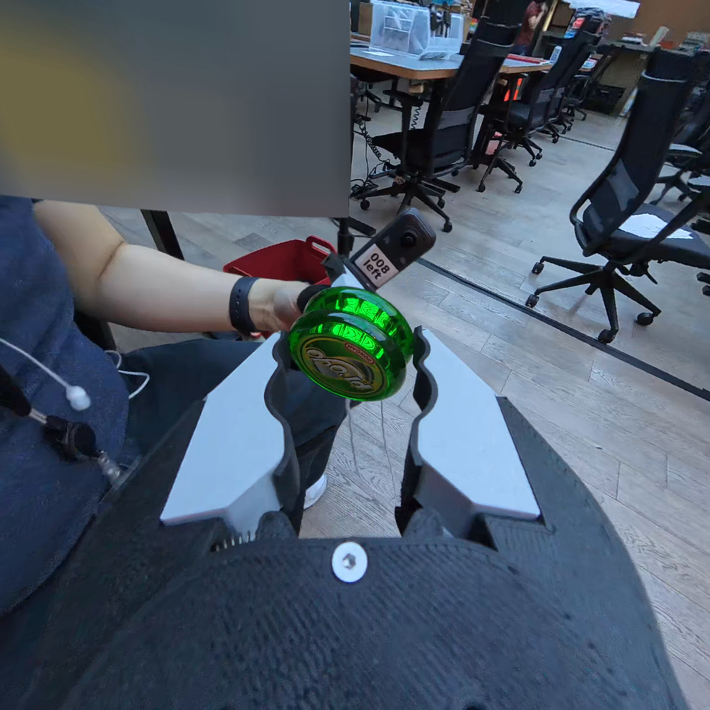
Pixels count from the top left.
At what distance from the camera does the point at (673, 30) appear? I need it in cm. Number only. 464.5
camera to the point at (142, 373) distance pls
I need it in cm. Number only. 40.2
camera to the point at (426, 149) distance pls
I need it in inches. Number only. 66.9
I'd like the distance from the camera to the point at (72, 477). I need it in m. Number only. 0.238
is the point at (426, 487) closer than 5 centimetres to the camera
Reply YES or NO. NO
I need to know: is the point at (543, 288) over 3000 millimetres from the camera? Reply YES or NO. NO
